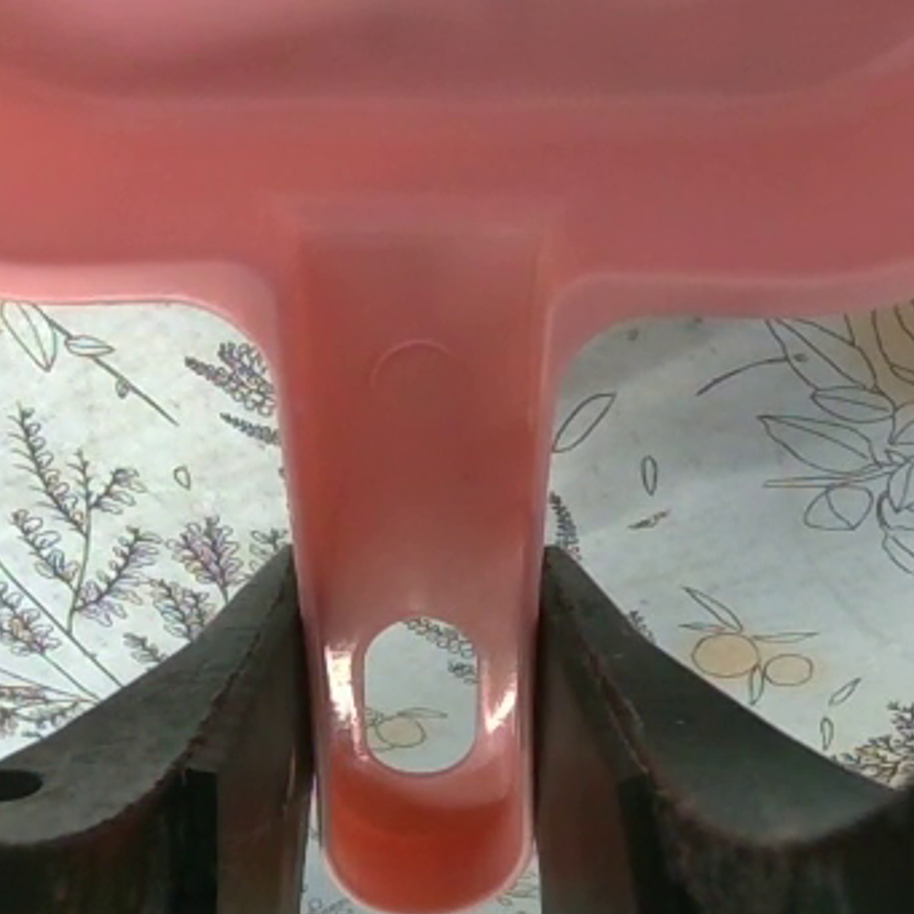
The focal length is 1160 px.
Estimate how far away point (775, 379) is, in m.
0.150
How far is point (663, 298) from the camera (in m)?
0.107
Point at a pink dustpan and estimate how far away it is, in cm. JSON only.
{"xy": [438, 68], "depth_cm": 12.4}
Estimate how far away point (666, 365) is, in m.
0.150
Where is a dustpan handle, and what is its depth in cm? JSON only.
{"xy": [414, 376], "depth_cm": 11.2}
